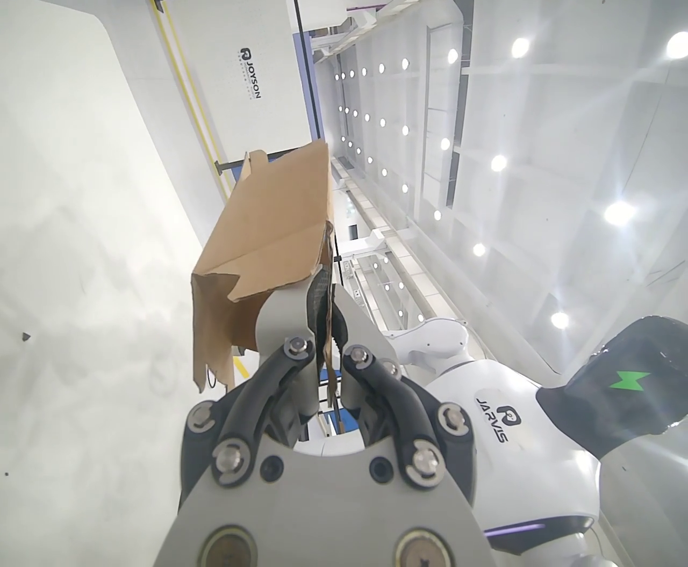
Where along the depth axis is the point at x=437, y=256, counting from the camera? (in metres) 5.84
For this image, determine the depth of the point at x=200, y=27. (in metres) 2.02
Give me the depth of the point at x=472, y=229. (in metres) 4.84
Compared with the point at x=387, y=37, is the point at x=334, y=100 closer to the camera? Return a boolean. False
Tell me how far into the scene the point at x=375, y=264 sits, measured from the camera. (in metres) 7.32
